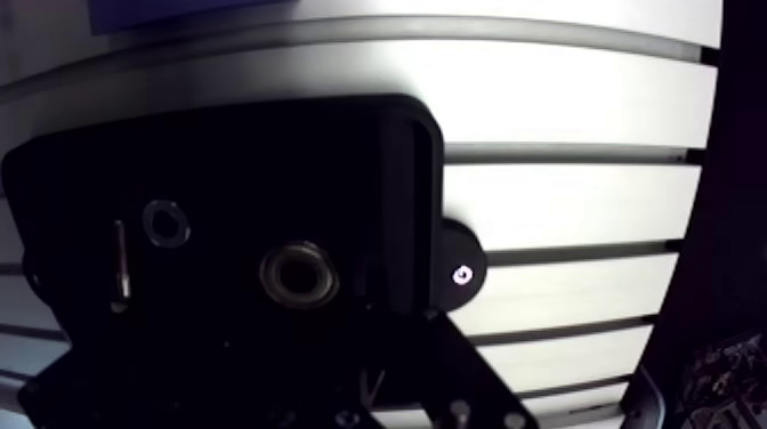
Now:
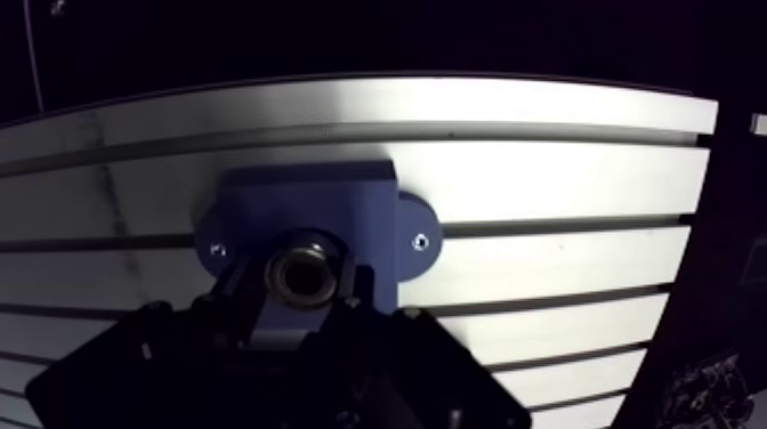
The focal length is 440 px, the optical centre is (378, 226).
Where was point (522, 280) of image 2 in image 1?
out of view
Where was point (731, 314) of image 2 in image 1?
[752, 291]
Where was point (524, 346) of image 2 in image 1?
[517, 112]
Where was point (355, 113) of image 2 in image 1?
out of view
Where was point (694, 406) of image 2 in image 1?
[716, 389]
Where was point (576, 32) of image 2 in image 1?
out of view
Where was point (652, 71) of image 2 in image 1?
out of view
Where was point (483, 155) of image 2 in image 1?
out of view
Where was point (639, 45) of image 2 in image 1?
out of view
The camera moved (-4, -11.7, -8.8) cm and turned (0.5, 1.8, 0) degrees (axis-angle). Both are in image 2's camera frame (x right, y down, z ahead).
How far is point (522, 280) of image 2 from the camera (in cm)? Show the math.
Match in image 1: out of view, so can't triangulate
Estimated depth ~ 22.9 cm
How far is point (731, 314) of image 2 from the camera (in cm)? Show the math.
Match in image 1: (752, 291)
Lens distortion: too large to triangulate
Estimated depth ~ 158.1 cm
